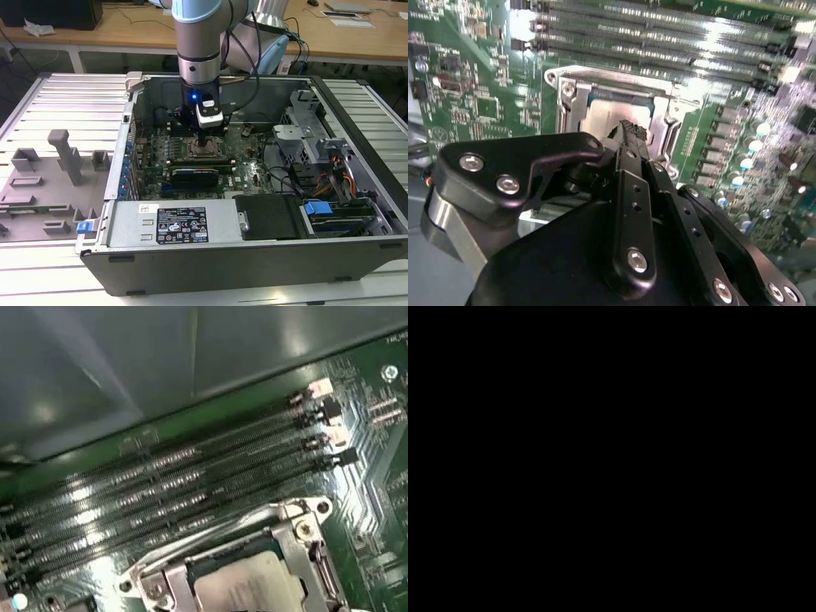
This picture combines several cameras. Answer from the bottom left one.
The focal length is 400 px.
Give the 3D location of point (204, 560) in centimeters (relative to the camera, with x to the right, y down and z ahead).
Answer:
(0.0, 4.4, 17.2)

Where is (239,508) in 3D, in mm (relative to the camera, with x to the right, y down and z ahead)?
(16, 22, 177)

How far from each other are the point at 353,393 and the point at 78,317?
143 millimetres

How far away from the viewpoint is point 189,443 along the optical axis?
0.176 metres

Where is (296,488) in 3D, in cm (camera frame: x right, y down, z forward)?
(4.2, 1.3, 17.8)

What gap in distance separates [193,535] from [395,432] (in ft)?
0.342

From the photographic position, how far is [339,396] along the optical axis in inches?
7.16

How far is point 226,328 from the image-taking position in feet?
0.329

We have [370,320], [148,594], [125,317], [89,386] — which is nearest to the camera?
[125,317]

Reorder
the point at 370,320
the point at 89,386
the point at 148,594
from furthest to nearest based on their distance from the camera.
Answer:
1. the point at 148,594
2. the point at 370,320
3. the point at 89,386

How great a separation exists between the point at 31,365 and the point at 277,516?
12.1 centimetres

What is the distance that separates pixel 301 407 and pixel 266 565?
2.76 inches

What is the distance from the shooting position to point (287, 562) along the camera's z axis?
6.72 inches

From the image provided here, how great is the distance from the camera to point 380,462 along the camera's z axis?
0.596 feet

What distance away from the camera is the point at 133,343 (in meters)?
0.090

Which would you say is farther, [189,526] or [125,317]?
[189,526]

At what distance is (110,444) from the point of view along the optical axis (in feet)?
0.576

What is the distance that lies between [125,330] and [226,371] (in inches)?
2.74

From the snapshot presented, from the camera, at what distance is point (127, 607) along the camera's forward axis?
17.4 cm

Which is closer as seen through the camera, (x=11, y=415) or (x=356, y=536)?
(x=11, y=415)

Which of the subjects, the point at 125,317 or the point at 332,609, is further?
the point at 332,609

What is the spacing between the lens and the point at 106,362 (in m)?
0.097

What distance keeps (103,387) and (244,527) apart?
0.293 ft
